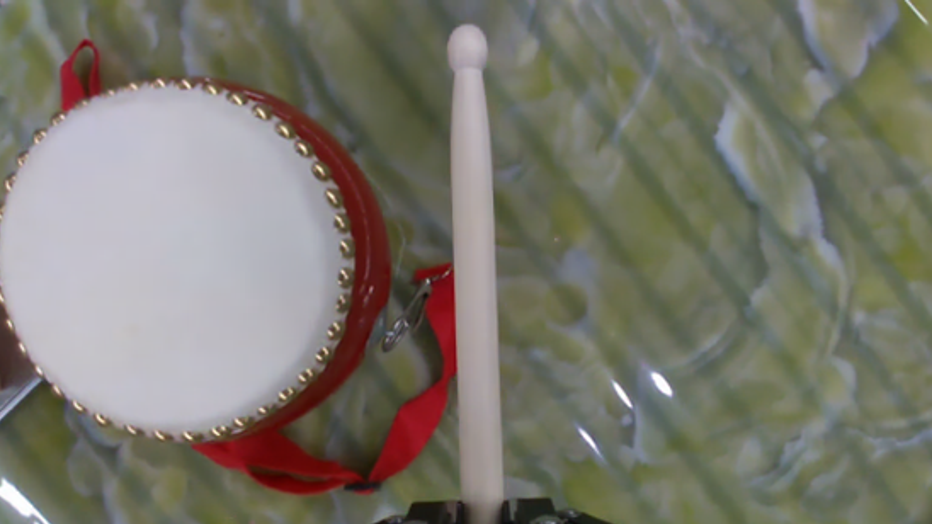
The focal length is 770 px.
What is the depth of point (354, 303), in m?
0.365
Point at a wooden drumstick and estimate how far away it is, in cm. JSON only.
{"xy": [485, 468], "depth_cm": 17.1}
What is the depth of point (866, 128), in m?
0.452
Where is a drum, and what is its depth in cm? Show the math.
Position in the image: (191, 244)
Opposite edges: (175, 81), (208, 440)
Size in the image = sqrt((208 - 175)**2 + (440 - 81)**2) = 361 px
True size ~ 16.4 cm
Depth = focal length * true size / size in the image = 770 * 16.4 / 361 = 35.0 cm
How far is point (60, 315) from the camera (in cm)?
35.2
